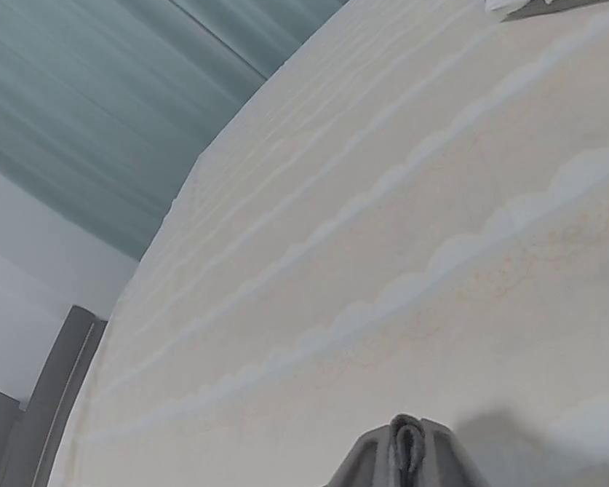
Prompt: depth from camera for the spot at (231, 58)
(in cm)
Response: 140.7 centimeters

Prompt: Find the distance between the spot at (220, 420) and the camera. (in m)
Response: 0.216 meters

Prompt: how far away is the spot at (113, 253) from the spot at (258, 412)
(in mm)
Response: 2560 millimeters

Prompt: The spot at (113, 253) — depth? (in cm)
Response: 243.3 centimeters

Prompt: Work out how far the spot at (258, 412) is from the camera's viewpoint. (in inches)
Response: 7.4 inches

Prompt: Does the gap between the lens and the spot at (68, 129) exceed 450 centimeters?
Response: no

